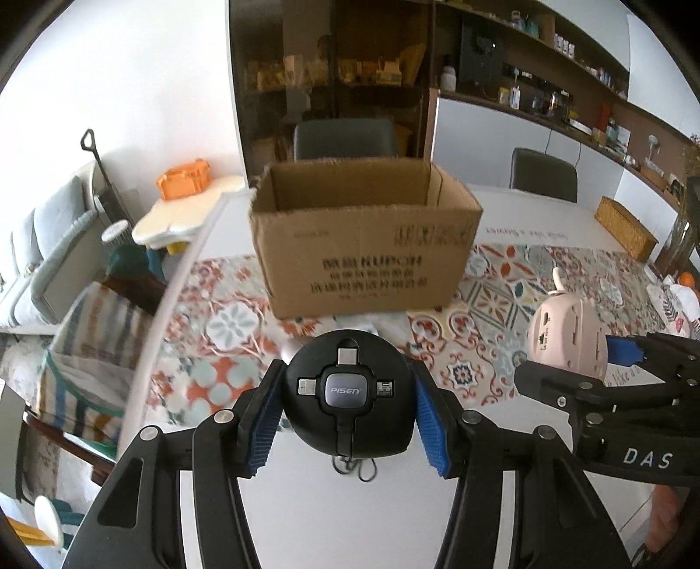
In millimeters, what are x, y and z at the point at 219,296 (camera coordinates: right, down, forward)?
(-187, -1, 363)

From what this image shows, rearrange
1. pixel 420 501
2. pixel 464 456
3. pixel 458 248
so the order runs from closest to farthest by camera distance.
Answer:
pixel 464 456
pixel 420 501
pixel 458 248

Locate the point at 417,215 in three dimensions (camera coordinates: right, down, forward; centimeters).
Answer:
(6.4, -7.5, 23.0)

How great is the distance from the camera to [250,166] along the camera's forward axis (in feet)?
3.616

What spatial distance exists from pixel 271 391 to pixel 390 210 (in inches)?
7.32

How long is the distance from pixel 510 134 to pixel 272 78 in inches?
42.90

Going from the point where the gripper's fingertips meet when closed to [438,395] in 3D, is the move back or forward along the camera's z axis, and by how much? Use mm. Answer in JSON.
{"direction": "back", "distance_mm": 41}

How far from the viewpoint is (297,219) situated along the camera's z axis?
0.229 m

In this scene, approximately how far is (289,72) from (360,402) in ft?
4.145

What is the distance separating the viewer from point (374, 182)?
34.3cm

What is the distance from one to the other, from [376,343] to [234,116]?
3.991 feet

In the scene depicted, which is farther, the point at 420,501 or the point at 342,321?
the point at 342,321

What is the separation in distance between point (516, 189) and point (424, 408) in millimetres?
863

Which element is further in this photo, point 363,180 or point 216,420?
point 363,180

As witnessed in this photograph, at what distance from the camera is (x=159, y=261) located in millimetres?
1132

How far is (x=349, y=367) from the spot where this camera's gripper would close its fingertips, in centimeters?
2.8

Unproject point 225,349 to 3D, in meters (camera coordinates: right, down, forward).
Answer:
(-0.149, 0.063, 0.301)

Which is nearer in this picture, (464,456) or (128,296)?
(464,456)

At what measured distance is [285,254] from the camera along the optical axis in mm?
257

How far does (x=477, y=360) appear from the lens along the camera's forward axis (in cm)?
29.0

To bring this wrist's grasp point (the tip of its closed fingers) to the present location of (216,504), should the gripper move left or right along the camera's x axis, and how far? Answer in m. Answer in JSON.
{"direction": "left", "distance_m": 0.030}

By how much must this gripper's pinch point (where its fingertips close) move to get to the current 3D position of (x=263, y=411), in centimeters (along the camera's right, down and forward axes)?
(-2.9, 0.4, -4.7)

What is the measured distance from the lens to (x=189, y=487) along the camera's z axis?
0.183m

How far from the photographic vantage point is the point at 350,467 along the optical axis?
213mm

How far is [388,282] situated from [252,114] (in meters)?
1.135

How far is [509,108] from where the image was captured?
0.829 meters

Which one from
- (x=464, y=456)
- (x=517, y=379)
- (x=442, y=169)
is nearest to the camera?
(x=464, y=456)
